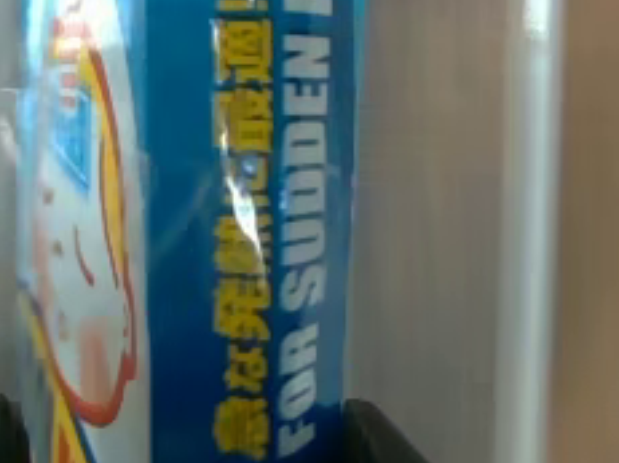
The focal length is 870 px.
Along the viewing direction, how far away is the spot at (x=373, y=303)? ~24.9 cm.
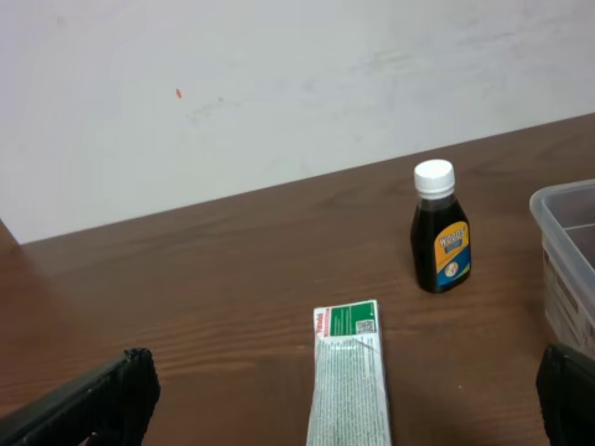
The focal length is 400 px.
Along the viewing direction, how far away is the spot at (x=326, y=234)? ~47.1 cm.
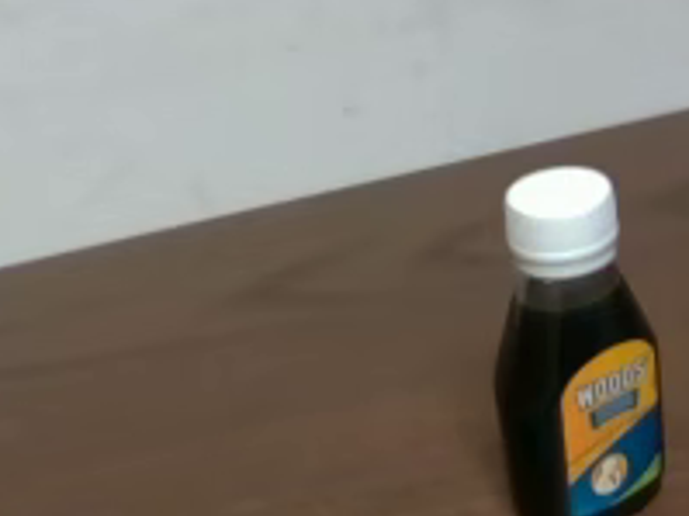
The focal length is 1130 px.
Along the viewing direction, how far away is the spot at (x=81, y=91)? ~59.0 cm.
